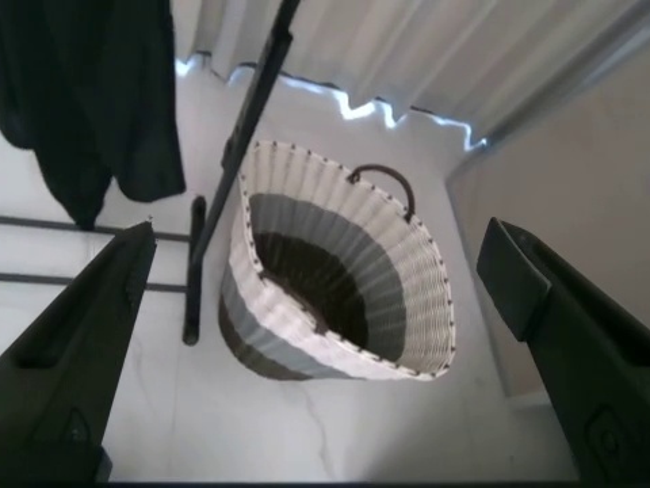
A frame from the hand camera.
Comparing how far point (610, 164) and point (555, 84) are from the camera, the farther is point (555, 84).
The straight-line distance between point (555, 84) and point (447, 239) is 25.2 inches.
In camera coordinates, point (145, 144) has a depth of 15.8 inches.
